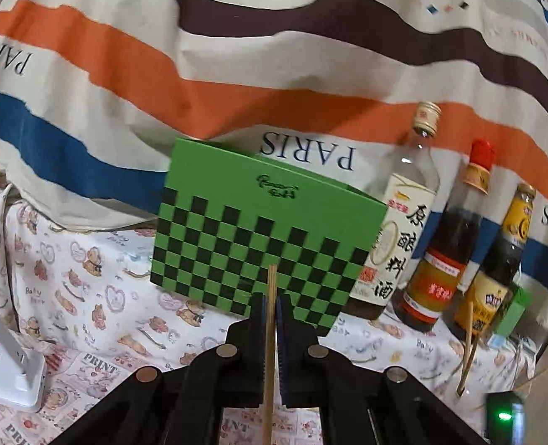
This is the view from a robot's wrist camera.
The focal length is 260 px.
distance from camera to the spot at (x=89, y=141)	22.3 centimetres
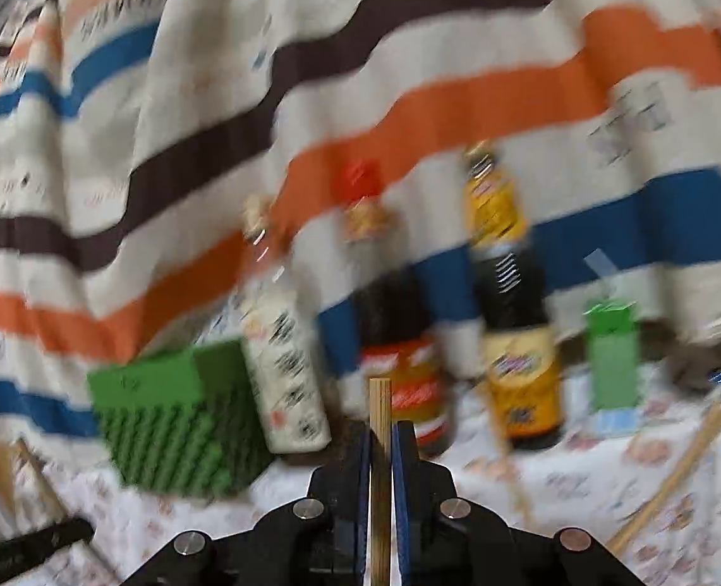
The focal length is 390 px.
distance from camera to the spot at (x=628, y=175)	26.8 centimetres
